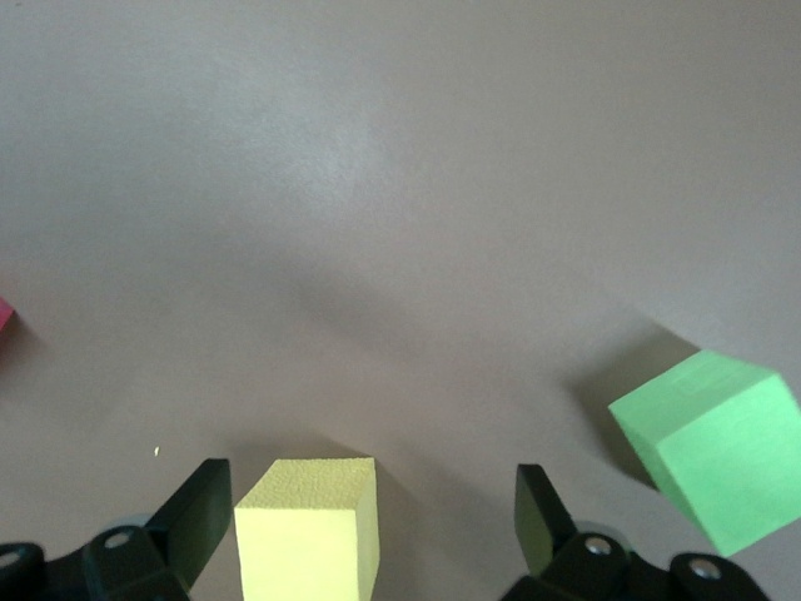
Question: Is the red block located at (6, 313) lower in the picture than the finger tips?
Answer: No

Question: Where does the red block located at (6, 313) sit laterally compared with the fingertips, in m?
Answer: 0.236 m to the left

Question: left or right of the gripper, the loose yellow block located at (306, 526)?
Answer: Left

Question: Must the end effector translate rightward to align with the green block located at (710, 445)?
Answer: Yes

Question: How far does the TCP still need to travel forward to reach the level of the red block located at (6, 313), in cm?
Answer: 13.8 cm

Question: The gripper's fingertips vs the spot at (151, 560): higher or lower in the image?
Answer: Higher

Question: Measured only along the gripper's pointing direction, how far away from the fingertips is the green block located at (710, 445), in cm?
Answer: 4.5 cm

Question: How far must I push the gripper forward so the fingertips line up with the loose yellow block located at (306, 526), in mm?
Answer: 62 mm

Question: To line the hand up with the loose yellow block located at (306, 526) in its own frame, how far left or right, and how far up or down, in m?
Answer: 0.037 m to the left and 0.049 m down

